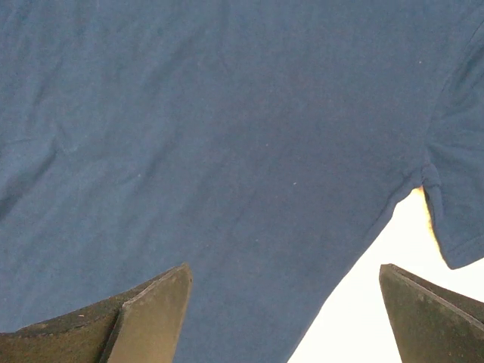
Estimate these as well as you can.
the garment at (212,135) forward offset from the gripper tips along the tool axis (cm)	14.6
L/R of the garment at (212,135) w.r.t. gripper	left
